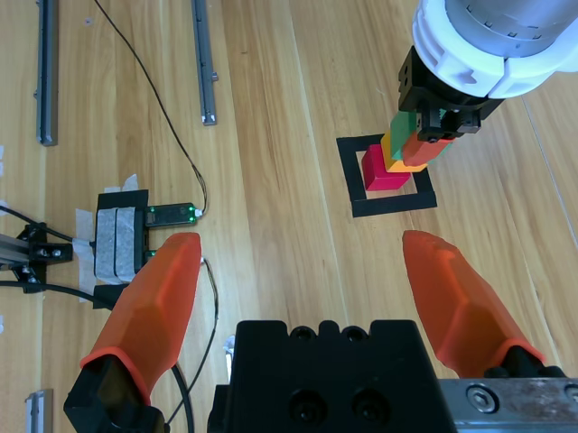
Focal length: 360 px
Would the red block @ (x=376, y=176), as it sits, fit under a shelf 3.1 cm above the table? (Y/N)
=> N.
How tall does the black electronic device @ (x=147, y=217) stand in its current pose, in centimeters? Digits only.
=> 2.0
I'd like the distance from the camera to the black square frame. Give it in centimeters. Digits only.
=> 41.8
